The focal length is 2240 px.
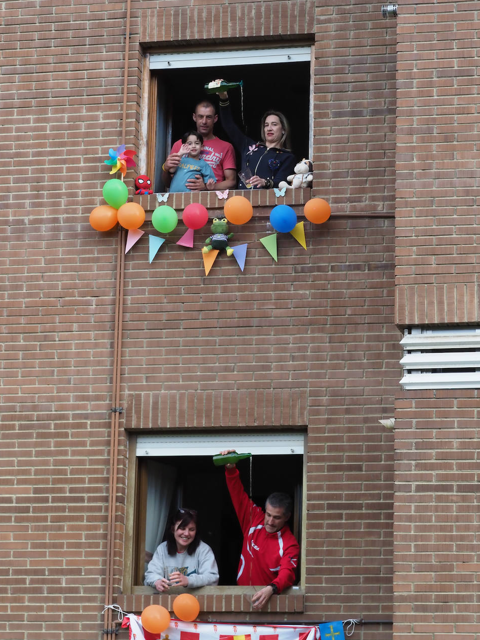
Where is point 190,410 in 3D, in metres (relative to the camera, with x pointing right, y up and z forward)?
(-0.42, -0.77, 18.95)

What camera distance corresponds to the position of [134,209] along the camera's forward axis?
1938 cm

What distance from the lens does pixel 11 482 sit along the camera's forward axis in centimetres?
1925

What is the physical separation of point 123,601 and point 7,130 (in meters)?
4.97

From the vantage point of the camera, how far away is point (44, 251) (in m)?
20.2

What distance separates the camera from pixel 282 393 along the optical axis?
61.4ft

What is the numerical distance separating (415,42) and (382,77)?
121 inches

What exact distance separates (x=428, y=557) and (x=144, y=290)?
218 inches

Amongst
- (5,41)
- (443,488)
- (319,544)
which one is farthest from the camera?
(5,41)

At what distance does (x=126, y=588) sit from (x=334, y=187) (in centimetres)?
389

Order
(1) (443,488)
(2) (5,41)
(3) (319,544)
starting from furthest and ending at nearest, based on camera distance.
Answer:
(2) (5,41), (3) (319,544), (1) (443,488)

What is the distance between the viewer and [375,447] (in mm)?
18250

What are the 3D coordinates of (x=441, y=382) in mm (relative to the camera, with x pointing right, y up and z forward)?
(1397, -434, 15495)

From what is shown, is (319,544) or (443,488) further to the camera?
(319,544)

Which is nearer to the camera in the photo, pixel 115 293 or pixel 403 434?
pixel 403 434

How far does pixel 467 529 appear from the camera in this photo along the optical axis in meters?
14.9

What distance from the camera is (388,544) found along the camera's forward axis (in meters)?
17.8

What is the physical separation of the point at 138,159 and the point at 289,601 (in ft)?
15.6

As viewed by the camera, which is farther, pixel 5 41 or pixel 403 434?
pixel 5 41

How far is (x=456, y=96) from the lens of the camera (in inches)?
643

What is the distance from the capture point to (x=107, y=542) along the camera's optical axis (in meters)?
18.6

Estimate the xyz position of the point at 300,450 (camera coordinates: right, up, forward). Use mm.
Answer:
(512, -1095, 18826)

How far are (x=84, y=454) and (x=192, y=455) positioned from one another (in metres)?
0.93
